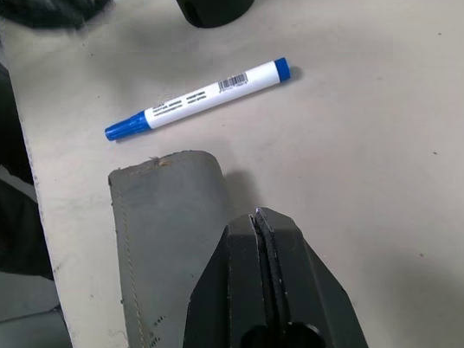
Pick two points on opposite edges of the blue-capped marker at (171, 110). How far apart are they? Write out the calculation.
Real size ~ 12.3 cm
Endpoints: (106, 135), (288, 67)
Apparent size = sqrt((288 - 106)**2 + (135 - 67)**2) = 194 px
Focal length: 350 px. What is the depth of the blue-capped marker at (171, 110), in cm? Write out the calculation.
Distance from the camera = focal length * real size / apparent size = 350 * 12.3 / 194 = 22.2 cm
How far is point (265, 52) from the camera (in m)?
0.231
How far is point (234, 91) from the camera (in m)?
0.208
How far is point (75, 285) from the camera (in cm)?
19.4
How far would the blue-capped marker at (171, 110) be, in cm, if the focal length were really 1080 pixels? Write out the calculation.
Distance from the camera = focal length * real size / apparent size = 1080 * 12.3 / 194 = 68.5 cm
